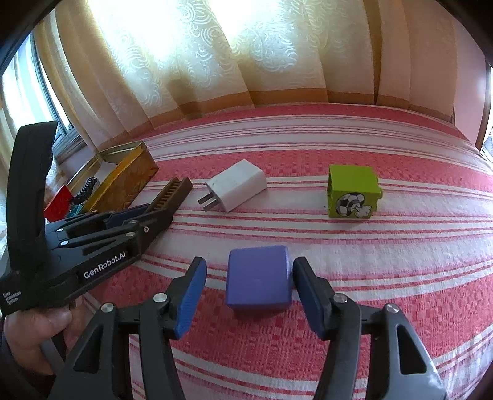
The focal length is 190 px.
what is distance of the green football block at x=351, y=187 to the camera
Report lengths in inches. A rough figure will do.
5 in.
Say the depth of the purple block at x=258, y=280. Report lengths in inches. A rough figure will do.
4 in.
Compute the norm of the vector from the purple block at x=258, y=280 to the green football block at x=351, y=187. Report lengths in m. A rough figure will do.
0.09 m.
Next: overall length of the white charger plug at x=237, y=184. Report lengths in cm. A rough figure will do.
7 cm.
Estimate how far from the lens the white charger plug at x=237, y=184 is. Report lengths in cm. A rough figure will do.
16 cm.
